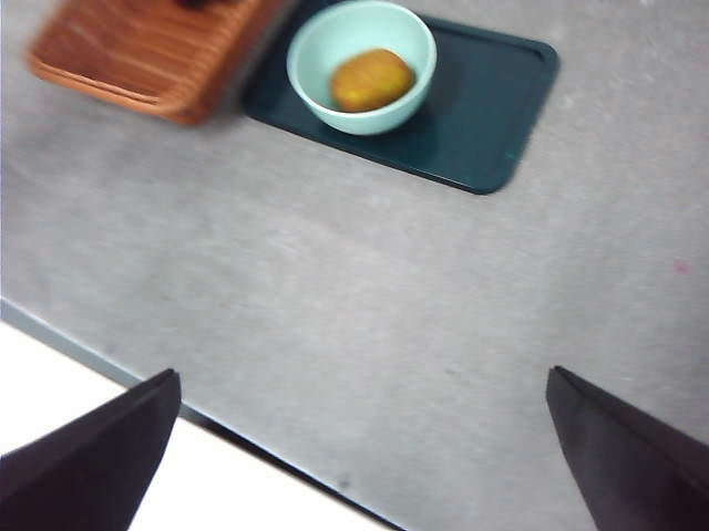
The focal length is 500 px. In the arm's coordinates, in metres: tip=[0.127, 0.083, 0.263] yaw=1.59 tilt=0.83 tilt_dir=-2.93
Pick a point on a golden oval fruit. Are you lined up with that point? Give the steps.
Golden oval fruit: pixel (371, 81)
Going straight down, the gripper lands at: (435, 459)
Offset right in the picture ≈ -0.031 m
Offset up in the picture ≈ 0.286 m
Picture right, in the arm's axes = (cos(yaw), sin(yaw)) = (cos(1.59), sin(1.59)) = (-0.019, 1.000)
Picture up, in the arm's axes = (-sin(yaw), cos(yaw)) = (-1.000, -0.019)
Move = offset right · picture right + offset up · picture up = -0.031 · (-0.019, 1.000) + 0.286 · (-1.000, -0.019) = (-0.285, -0.036) m
Target = tip + move = (0.127, 0.083) + (-0.285, -0.036) = (-0.158, 0.047) m
Distance to move = √((-0.285)² + (-0.036)²) = 0.287 m
Lined up (within 0.02 m)? 0.287 ≥ 0.02, so no
